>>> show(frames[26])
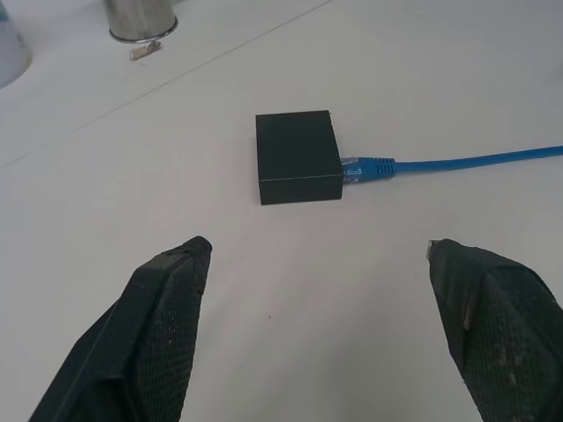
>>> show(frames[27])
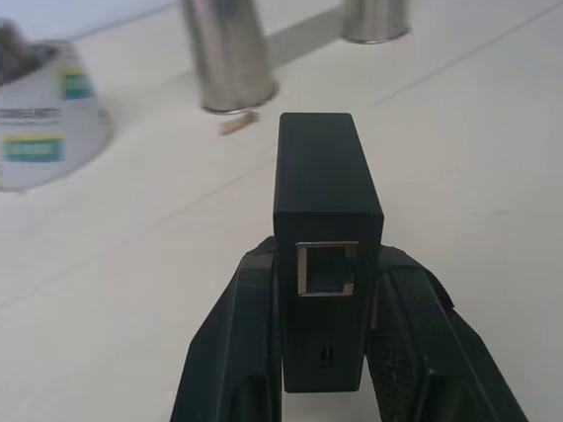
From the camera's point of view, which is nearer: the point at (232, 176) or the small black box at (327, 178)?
The small black box at (327, 178)
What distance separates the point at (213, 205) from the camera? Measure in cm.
23.2 cm
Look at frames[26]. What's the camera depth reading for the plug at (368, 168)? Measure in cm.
22.1 cm
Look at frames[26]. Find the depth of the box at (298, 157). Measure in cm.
21.7 cm
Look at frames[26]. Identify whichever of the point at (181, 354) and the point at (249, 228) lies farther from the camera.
The point at (249, 228)
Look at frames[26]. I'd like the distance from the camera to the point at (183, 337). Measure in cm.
7.9 cm
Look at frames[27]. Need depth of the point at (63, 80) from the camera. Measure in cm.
25.6 cm
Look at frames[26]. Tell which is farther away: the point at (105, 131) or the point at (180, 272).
The point at (105, 131)
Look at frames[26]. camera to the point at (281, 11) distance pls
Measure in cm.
38.1 cm
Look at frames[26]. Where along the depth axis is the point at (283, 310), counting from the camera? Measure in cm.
17.9 cm
